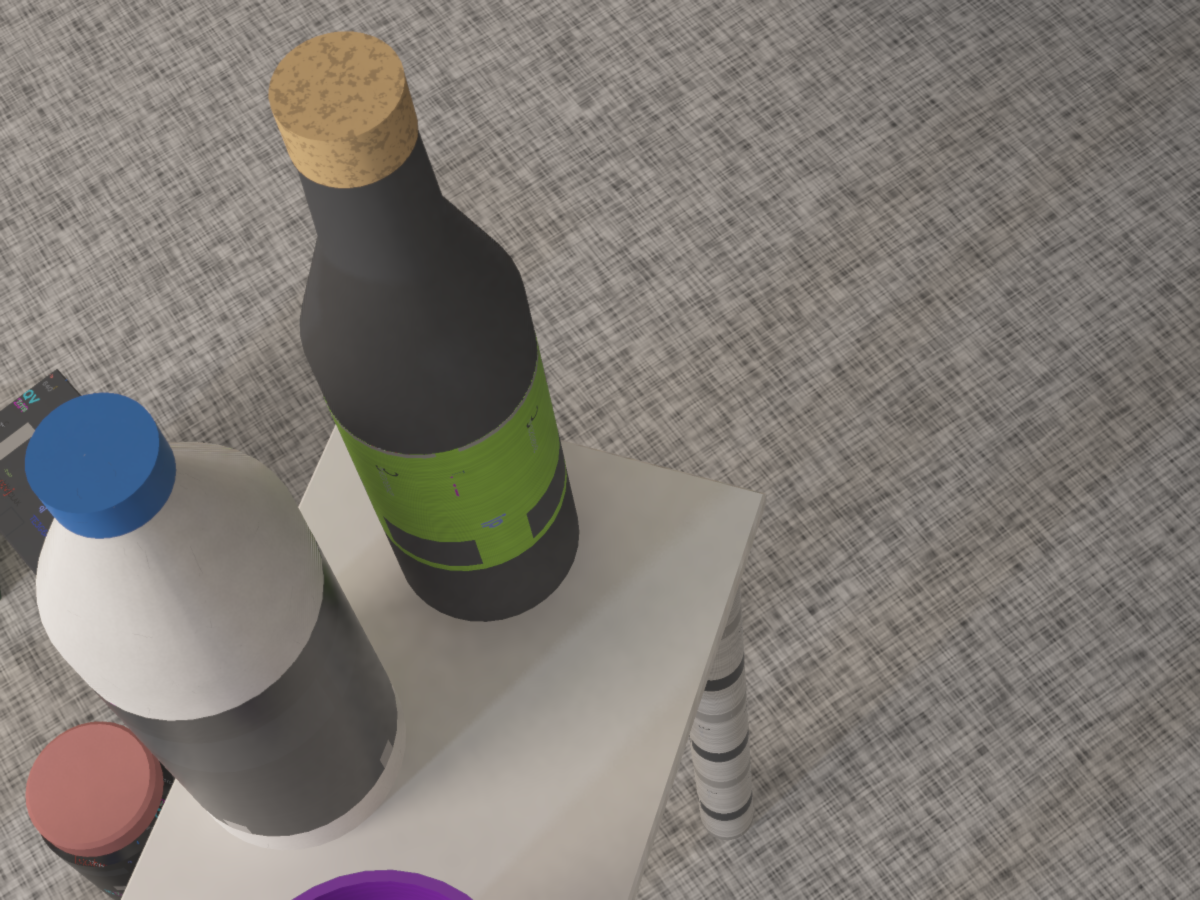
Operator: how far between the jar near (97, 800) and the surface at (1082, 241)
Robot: 0.568 m
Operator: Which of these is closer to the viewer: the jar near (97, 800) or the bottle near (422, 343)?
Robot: the bottle
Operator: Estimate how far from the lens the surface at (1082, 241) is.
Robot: 0.984 m
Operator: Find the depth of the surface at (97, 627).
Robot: 0.438 m
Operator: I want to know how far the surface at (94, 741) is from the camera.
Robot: 0.800 m
